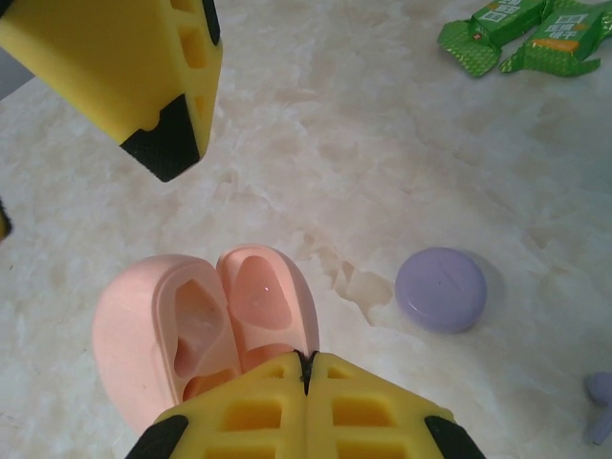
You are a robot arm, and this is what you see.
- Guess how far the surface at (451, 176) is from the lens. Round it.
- 10 in
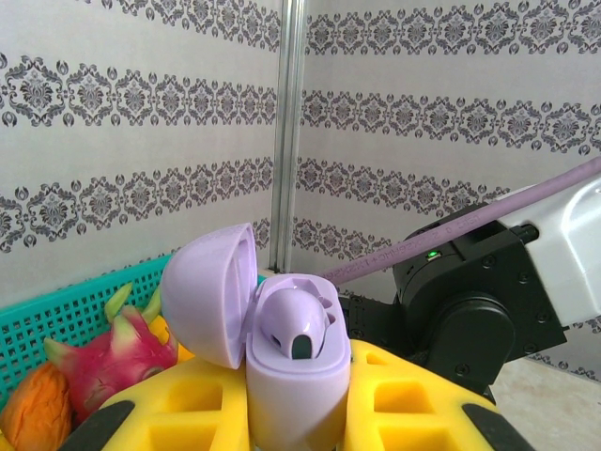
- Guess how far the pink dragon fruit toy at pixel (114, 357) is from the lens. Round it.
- 14 in
